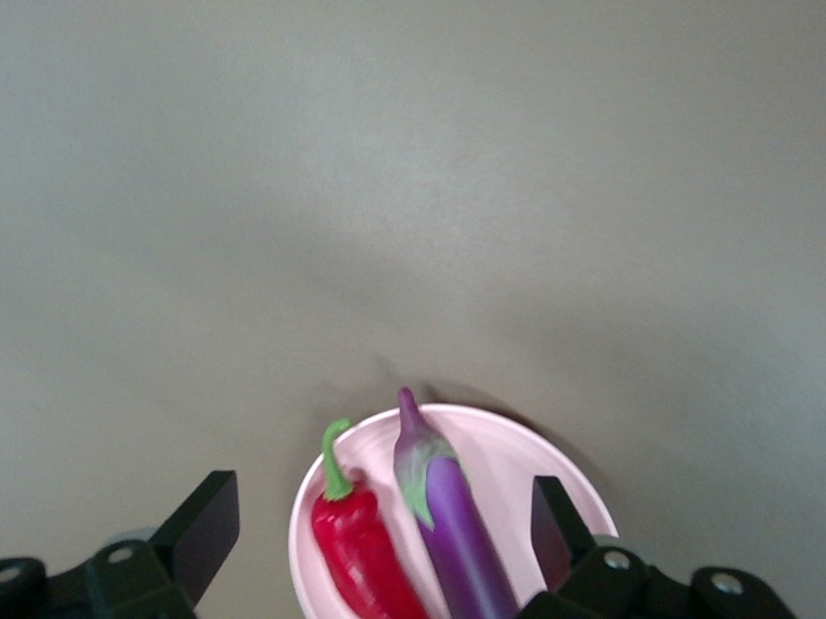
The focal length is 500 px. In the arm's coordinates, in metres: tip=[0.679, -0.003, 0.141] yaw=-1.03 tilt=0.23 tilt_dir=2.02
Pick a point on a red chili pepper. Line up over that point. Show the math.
Red chili pepper: at (368, 574)
Going straight down, the gripper lands at: (451, 405)
Error right in the image: about -0.050 m
Error up in the image: about -0.101 m
Image right, in the arm's axes = (cos(yaw), sin(yaw)) = (cos(-1.03), sin(-1.03)) = (0.515, -0.857)
Image up, in the arm's axes = (-sin(yaw), cos(yaw)) = (0.857, 0.515)
Move = error right * image right + error up * image up = -0.050 * (0.515, -0.857) + (-0.101) * (0.857, 0.515) = (-0.112, -0.009) m
New position = tip + move = (0.679, -0.003) + (-0.112, -0.009) = (0.567, -0.012) m
Length of the move = sqrt((-0.112)^2 + (-0.009)^2) = 0.112 m
Lined up already (within 0.02 m)? 0.112 >= 0.02, so no
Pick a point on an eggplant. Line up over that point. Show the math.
Eggplant: at (469, 568)
Going straight down, the gripper lands at: (451, 405)
Error right in the image: about 0.013 m
Error up in the image: about -0.081 m
Image right, in the arm's axes = (cos(yaw), sin(yaw)) = (cos(-1.03), sin(-1.03)) = (0.515, -0.857)
Image up, in the arm's axes = (-sin(yaw), cos(yaw)) = (0.857, 0.515)
Move = error right * image right + error up * image up = 0.013 * (0.515, -0.857) + (-0.081) * (0.857, 0.515) = (-0.063, -0.053) m
New position = tip + move = (0.679, -0.003) + (-0.063, -0.053) = (0.616, -0.056) m
Length of the move = sqrt((-0.063)^2 + (-0.053)^2) = 0.082 m
Lined up already (within 0.02 m)? 0.082 >= 0.02, so no
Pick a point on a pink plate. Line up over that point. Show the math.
Pink plate: at (503, 454)
Going straight down, the gripper lands at: (451, 405)
Error right in the image: about 0.029 m
Error up in the image: about -0.033 m
Image right, in the arm's axes = (cos(yaw), sin(yaw)) = (cos(-1.03), sin(-1.03)) = (0.515, -0.857)
Image up, in the arm's axes = (-sin(yaw), cos(yaw)) = (0.857, 0.515)
Move = error right * image right + error up * image up = 0.029 * (0.515, -0.857) + (-0.033) * (0.857, 0.515) = (-0.013, -0.042) m
New position = tip + move = (0.679, -0.003) + (-0.013, -0.042) = (0.666, -0.045) m
Length of the move = sqrt((-0.013)^2 + (-0.042)^2) = 0.044 m
Lined up already (within 0.02 m)? 0.044 >= 0.02, so no
